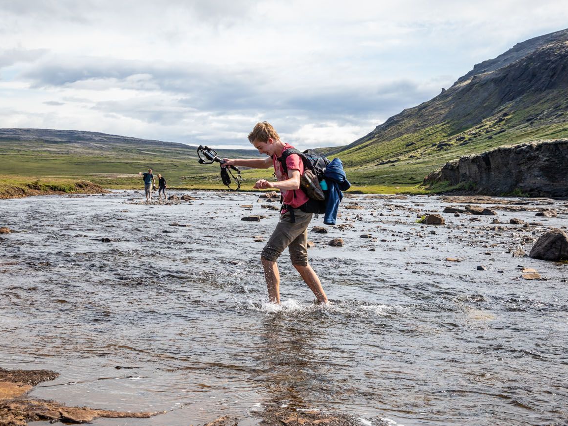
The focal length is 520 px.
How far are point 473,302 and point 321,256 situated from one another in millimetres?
7034

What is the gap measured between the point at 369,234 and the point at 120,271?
504 inches

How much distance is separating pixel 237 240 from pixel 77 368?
15.4 meters

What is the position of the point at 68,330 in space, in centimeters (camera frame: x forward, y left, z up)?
(811, 337, -184)

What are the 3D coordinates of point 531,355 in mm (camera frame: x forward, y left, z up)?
(7140, -3427, -1970)

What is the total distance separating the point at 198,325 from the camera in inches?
343

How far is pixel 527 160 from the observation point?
2956 inches

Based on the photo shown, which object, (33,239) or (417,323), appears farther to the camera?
(33,239)

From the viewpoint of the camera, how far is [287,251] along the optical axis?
1900cm

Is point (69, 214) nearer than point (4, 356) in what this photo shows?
No

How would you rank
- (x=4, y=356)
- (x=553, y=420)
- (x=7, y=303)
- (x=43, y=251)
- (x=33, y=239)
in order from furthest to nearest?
(x=33, y=239) → (x=43, y=251) → (x=7, y=303) → (x=4, y=356) → (x=553, y=420)

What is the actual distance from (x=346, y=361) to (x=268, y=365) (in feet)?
3.42

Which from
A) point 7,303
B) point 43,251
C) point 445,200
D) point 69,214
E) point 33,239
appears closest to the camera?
point 7,303

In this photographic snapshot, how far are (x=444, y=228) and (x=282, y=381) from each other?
23681mm

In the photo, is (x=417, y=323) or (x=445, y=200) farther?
(x=445, y=200)

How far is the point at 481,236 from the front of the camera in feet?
77.7

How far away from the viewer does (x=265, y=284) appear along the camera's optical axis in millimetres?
12604

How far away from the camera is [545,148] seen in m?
72.8

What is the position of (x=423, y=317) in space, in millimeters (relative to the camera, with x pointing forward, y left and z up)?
(9379, -2527, -1899)

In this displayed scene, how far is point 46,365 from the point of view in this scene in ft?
20.9

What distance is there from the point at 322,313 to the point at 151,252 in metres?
9.24

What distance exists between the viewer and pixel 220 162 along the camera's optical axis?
406 inches

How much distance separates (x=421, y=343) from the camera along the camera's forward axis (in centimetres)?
782
